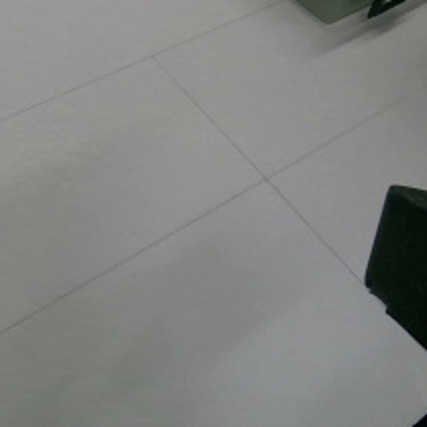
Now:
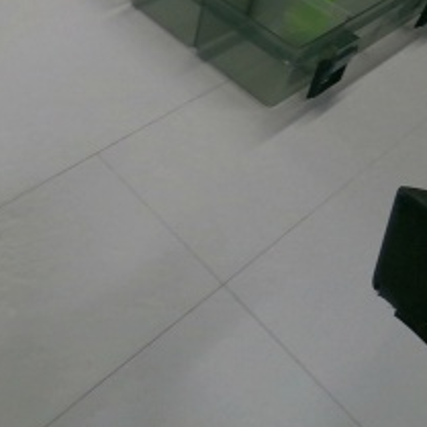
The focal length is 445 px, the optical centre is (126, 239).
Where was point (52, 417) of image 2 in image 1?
[96, 275]
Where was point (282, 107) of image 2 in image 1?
[341, 25]
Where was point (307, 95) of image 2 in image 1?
[368, 14]
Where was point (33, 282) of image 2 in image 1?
[86, 162]
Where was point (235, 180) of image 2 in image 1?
[287, 89]
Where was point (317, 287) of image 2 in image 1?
[360, 189]
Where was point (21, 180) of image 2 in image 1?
[79, 75]
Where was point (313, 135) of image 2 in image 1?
[370, 53]
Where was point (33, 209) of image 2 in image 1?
[89, 100]
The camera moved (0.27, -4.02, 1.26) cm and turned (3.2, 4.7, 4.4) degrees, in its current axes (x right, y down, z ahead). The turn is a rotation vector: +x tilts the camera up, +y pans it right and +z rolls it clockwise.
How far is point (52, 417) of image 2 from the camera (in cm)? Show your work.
In image 1: (96, 275)
Lens distortion: small
Without the rotation = (96, 275) rotated by (-3.2, -4.7, -4.4) degrees = (63, 304)
Disparity in y = 304 - 417 = -113 px
Pixels from centre = 304 - 239 = 65 px
Depth = (focal length * move down - pixels from centre * move ahead) / disparity = (445 * (-4.02) - 65 * 1.26) / (-113) = (-1788.9 - 81.9) / (-113) = -1870.8 / (-113) = 16.6 cm
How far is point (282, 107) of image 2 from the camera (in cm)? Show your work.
In image 1: (341, 25)
Lens distortion: small
Without the rotation = (341, 25) rotated by (-3.2, -4.7, -4.4) degrees = (278, 48)
Disparity in y = 48 - 107 = -59 px
Pixels from centre = 48 - 239 = -191 px
Depth = (focal length * move down - pixels from centre * move ahead) / disparity = (445 * (-4.02) - (-191) * 1.26) / (-59) = (-1788.9 - (-240.66)) / (-59) = -1548.24 / (-59) = 26.2 cm
